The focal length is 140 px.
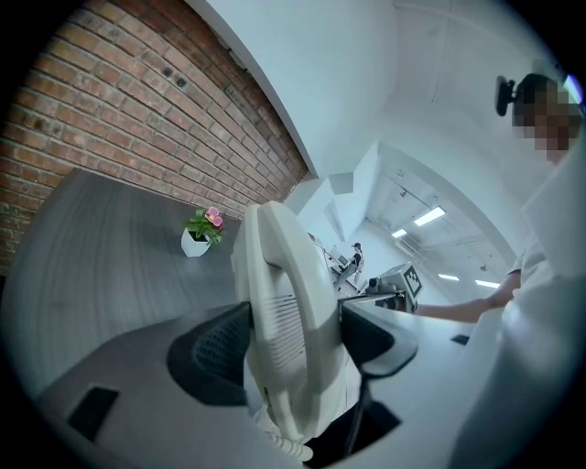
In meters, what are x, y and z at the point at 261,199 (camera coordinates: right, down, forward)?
(-0.239, -0.281, 1.007)

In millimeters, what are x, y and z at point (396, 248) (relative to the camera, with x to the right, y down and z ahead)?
(3717, 440, 4352)

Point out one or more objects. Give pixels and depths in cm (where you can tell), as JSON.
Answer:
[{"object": "coiled cord", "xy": [286, 447]}, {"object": "handset", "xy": [316, 321], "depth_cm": 8.7}]

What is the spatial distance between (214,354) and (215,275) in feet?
1.235

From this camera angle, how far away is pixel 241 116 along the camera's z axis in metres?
0.525

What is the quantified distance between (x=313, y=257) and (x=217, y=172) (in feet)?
2.492

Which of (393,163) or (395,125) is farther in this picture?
(393,163)

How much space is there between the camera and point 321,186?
45.07 inches

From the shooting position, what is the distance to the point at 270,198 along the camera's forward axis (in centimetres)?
107.4

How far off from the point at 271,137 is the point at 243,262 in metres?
0.868

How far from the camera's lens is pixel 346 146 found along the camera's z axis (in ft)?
3.423

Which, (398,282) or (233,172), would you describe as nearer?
(398,282)

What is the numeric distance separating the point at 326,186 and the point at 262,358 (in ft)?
4.196

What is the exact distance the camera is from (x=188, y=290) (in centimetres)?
27.2

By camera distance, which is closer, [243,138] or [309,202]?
[243,138]

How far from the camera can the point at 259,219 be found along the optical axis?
118 mm

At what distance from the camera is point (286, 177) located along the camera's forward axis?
3.423 ft

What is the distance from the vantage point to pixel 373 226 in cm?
476.7
